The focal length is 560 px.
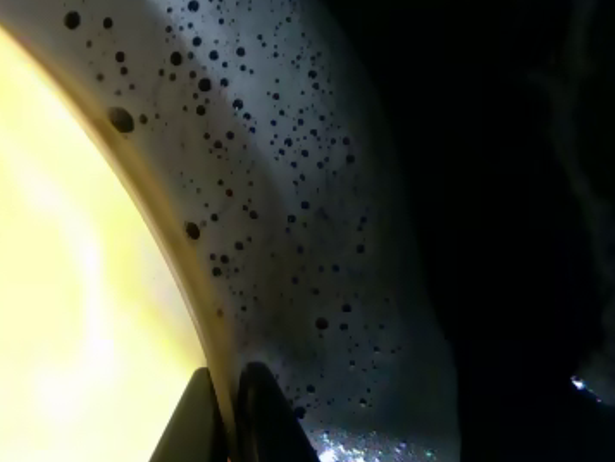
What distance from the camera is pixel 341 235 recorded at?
91 mm

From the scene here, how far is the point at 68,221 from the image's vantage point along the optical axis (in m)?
0.096

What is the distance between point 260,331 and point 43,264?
0.138 ft

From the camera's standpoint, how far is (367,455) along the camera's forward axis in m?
0.102

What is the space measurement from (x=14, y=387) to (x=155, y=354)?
0.033 meters

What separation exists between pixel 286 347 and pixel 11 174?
0.193ft

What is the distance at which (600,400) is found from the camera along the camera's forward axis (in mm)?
94

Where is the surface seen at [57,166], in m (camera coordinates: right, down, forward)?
(-0.045, -0.011, 0.094)

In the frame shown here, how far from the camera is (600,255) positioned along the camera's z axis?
8.8 cm

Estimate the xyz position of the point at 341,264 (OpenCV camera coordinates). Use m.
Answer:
(0.005, 0.005, 0.092)

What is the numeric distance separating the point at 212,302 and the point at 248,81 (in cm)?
3.8

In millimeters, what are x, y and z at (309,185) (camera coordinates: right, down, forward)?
(0, -7, 90)

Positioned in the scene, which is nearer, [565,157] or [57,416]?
[565,157]

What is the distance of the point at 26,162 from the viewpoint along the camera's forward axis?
95mm

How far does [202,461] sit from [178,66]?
0.059m

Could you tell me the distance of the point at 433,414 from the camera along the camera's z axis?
98 mm

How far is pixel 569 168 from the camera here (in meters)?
0.086

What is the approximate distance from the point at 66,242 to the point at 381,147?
0.057m

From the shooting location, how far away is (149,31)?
0.087m
